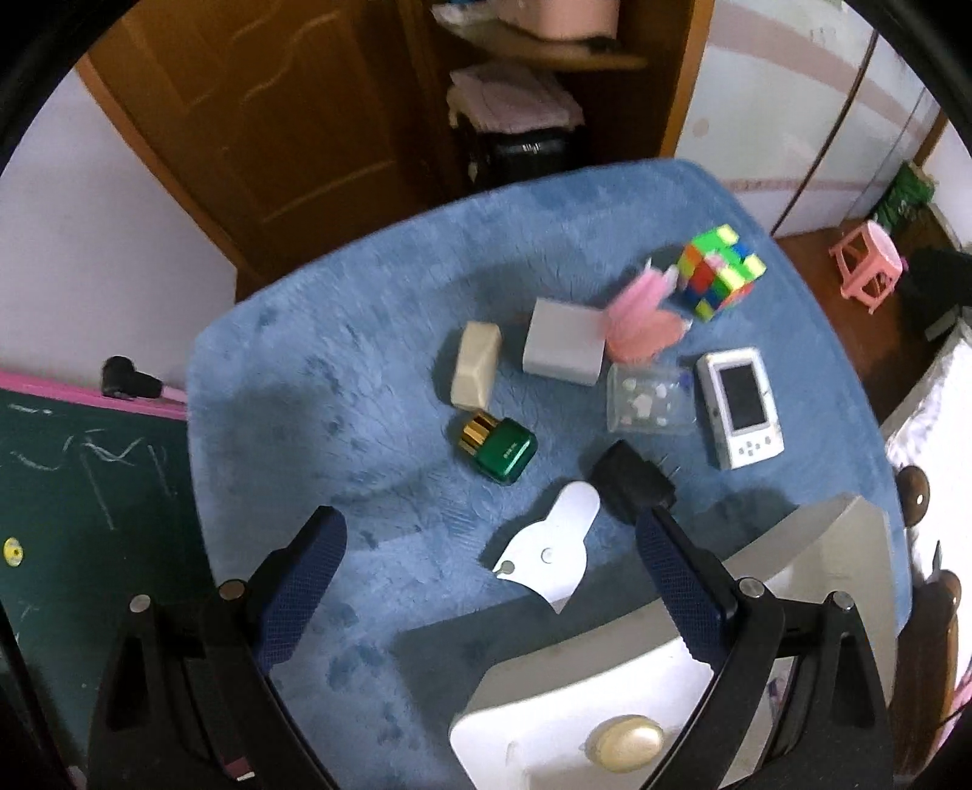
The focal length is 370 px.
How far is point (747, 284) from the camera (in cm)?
23.8
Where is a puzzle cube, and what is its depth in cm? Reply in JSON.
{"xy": [720, 272], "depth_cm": 23.5}
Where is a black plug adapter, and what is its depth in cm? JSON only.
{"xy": [632, 480], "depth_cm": 22.9}
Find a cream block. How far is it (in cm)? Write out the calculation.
Location: (475, 372)
Edges: (467, 411), (484, 322)
Size in pixels = sqrt((484 - 467)**2 + (411 - 322)**2) = 91 px
True size ~ 6.4 cm
Depth = focal length * true size / size in pixels = 370 * 6.4 / 91 = 26.0 cm
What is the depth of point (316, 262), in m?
0.33
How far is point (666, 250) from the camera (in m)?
0.30
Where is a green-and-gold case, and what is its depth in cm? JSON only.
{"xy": [499, 447], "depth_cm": 23.1}
